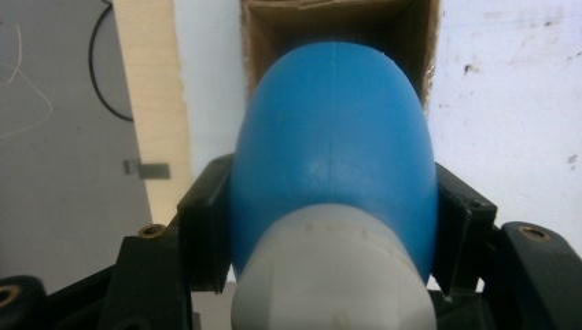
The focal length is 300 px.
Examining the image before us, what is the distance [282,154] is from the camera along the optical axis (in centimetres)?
7.5

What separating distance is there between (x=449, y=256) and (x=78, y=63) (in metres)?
1.343

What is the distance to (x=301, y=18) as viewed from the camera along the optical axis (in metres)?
0.181

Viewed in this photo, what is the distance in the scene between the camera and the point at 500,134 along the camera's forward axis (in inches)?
11.98

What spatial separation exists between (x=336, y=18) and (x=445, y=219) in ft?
0.493

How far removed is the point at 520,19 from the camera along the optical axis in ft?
0.907

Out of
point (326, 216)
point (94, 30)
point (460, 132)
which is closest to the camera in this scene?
point (326, 216)

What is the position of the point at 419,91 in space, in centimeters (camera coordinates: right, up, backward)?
(6.9, 4.0, -16.0)

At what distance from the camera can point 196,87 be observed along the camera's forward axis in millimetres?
349

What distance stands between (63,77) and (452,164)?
4.320ft

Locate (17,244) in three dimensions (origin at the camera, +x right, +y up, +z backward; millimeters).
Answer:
(-1248, -359, -1347)

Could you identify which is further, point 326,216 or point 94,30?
point 94,30

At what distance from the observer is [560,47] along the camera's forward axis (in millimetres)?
278

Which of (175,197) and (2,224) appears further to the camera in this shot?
(2,224)

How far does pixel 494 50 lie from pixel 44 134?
146.9 cm

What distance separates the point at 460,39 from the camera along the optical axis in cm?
28.7

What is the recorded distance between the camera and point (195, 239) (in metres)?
0.074
